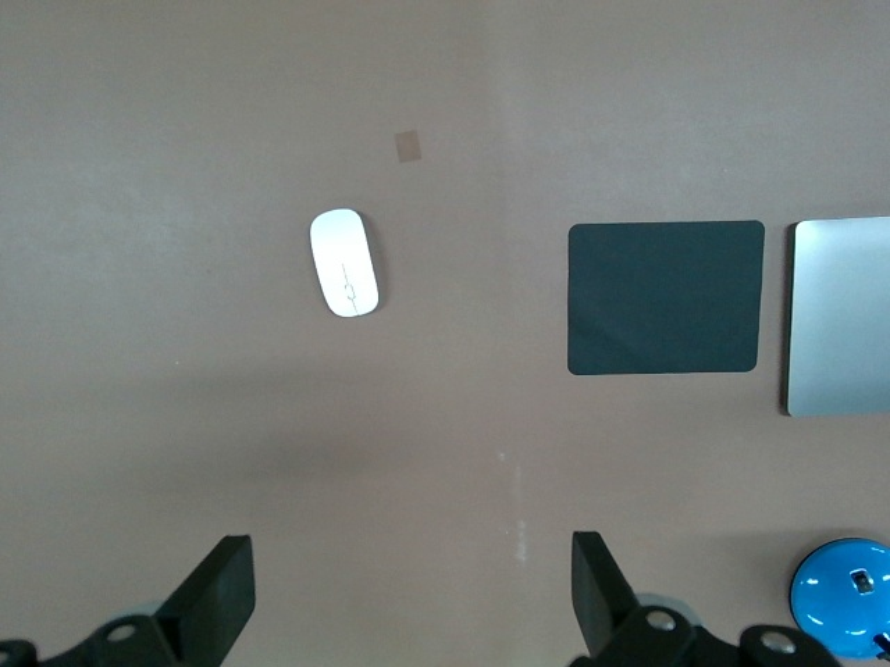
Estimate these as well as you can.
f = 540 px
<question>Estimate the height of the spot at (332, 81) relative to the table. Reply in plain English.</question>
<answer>Measured up from the table, the spot at (332, 81) is at 0.0 centimeters.</answer>
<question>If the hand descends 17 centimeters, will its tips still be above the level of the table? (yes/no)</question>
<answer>Yes</answer>
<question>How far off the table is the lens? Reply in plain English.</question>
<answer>The lens's height over the table is 58.1 centimeters.</answer>
